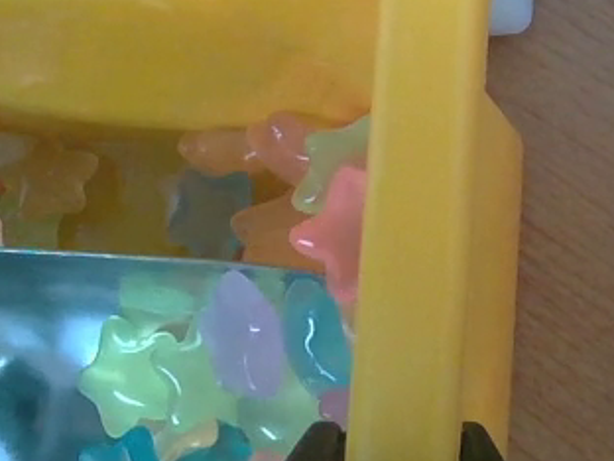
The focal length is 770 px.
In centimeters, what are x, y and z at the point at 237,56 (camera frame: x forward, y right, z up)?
(11.4, -1.0, 2.6)

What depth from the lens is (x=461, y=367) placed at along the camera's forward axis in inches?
2.96

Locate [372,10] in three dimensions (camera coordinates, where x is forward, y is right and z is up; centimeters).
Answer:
(9.0, 0.8, 2.6)

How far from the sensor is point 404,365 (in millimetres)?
76

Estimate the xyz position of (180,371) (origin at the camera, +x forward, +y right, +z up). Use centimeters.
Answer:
(13.2, -2.1, -2.3)

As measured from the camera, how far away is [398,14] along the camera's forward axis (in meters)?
0.079

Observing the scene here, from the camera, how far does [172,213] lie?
16.0cm

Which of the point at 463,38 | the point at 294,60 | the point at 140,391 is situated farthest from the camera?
the point at 140,391

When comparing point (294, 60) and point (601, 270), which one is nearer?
point (294, 60)

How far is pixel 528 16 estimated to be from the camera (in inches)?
5.60

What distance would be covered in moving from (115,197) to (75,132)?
1.7cm

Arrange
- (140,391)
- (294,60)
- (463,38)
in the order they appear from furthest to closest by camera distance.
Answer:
(140,391) > (294,60) > (463,38)

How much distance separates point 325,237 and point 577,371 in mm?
53

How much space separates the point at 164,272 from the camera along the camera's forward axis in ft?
0.439

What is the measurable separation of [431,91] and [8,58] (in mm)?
84

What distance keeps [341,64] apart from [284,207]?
34mm

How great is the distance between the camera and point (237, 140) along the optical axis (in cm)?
14.9

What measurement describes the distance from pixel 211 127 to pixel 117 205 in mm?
32

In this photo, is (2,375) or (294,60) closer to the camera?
(294,60)

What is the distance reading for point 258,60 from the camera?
115 millimetres

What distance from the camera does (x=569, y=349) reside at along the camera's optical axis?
13.6cm

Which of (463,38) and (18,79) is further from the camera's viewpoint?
(18,79)
